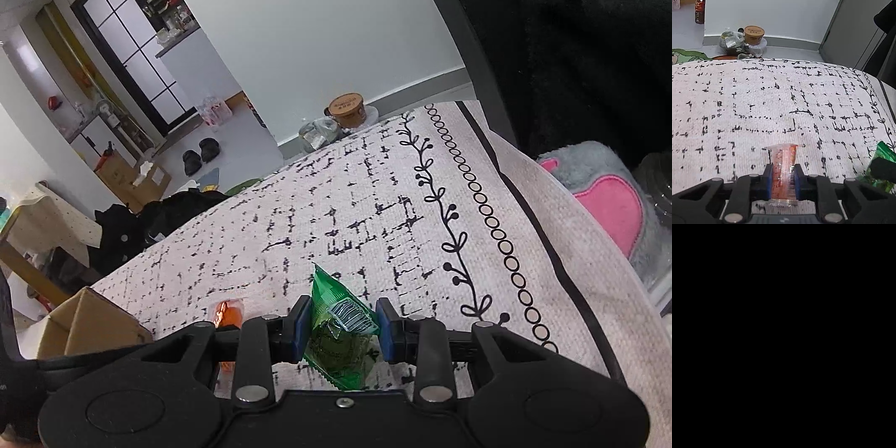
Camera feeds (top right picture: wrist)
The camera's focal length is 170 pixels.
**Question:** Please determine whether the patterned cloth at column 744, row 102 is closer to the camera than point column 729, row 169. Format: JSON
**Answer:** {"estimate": false}

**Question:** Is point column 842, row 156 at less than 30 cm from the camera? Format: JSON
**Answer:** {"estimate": true}

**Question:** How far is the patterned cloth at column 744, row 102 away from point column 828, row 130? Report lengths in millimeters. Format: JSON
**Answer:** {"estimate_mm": 116}

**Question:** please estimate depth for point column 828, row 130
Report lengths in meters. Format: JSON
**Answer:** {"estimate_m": 0.215}

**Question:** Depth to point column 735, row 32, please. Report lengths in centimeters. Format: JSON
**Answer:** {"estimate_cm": 98.6}

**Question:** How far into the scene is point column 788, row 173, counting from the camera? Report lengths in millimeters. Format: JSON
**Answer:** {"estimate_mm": 138}

